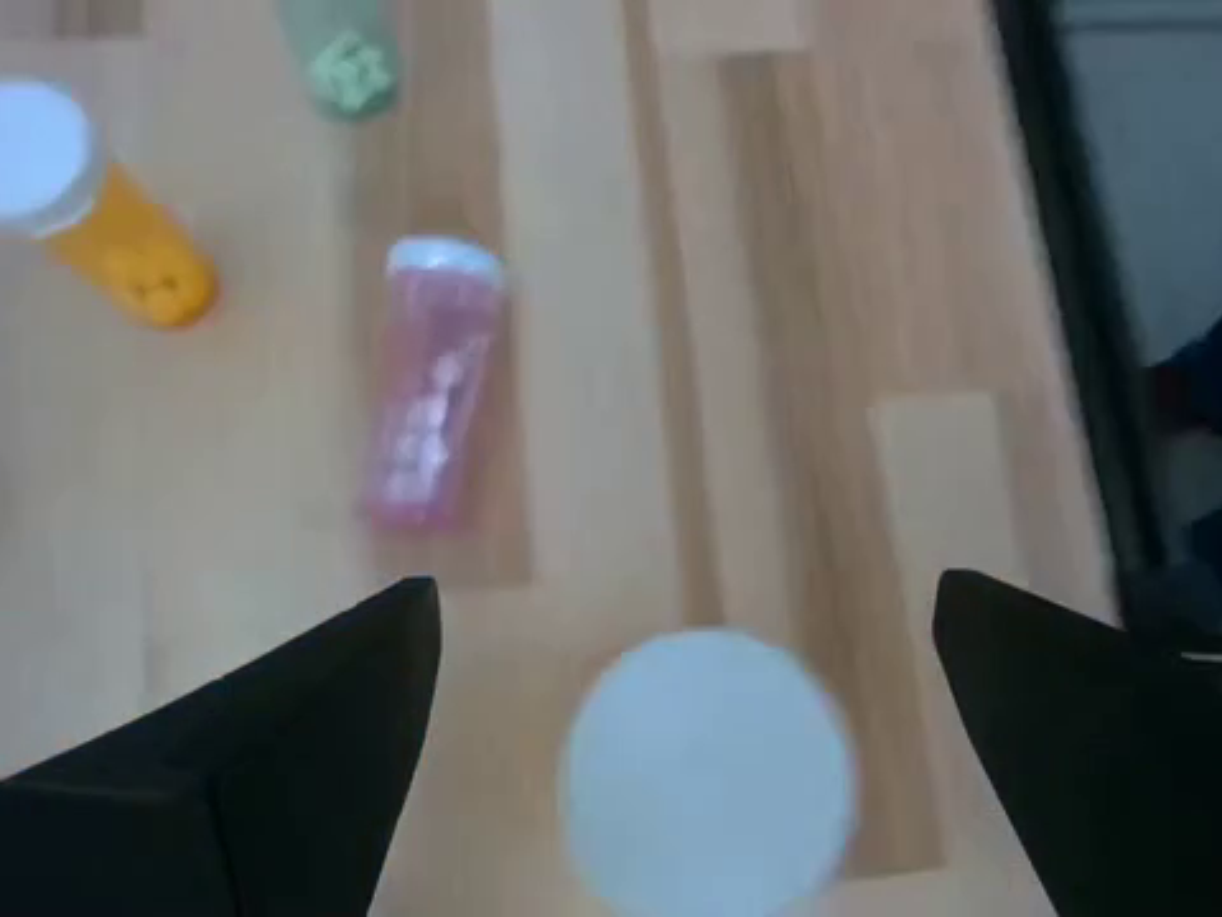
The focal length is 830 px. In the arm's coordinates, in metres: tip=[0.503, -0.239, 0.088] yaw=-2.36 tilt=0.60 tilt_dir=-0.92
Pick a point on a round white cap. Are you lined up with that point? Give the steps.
Round white cap: pixel (711, 760)
Going straight down, the gripper lands at: (662, 620)
Gap right in the picture ≈ 0.007 m
Gap up in the picture ≈ -0.021 m
Picture right, in the arm's axes = (cos(yaw), sin(yaw)) = (cos(-2.36), sin(-2.36)) = (-0.710, -0.704)
Picture up, in the arm's axes = (-sin(yaw), cos(yaw)) = (0.704, -0.710)
Move = gap right × picture right + gap up × picture up = 0.007 × (-0.710, -0.704) + (-0.021) × (0.704, -0.710) = (-0.020, 0.010) m
Goal = tip + move = (0.503, -0.239) + (-0.020, 0.010) = (0.483, -0.229) m
Length of the move = √((-0.020)² + 0.010²) = 0.022 m
Lined up (within 0.02 m)? 0.022 ≥ 0.02, so no
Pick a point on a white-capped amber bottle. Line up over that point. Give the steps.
White-capped amber bottle: pixel (26, 169)
Going straight down, the gripper lands at: (662, 620)
Gap right in the picture ≈ -0.109 m
Gap up in the picture ≈ 0.077 m
Picture right, in the arm's axes = (cos(yaw), sin(yaw)) = (cos(-2.36), sin(-2.36)) = (-0.710, -0.704)
Picture up, in the arm's axes = (-sin(yaw), cos(yaw)) = (0.704, -0.710)
Move = gap right × picture right + gap up × picture up = -0.109 × (-0.710, -0.704) + 0.077 × (0.704, -0.710) = (0.132, 0.022) m
Goal = tip + move = (0.503, -0.239) + (0.132, 0.022) = (0.635, -0.217) m
Length of the move = √(0.132² + 0.022²) = 0.134 m
Lined up already (within 0.02 m)? 0.134 ≥ 0.02, so no
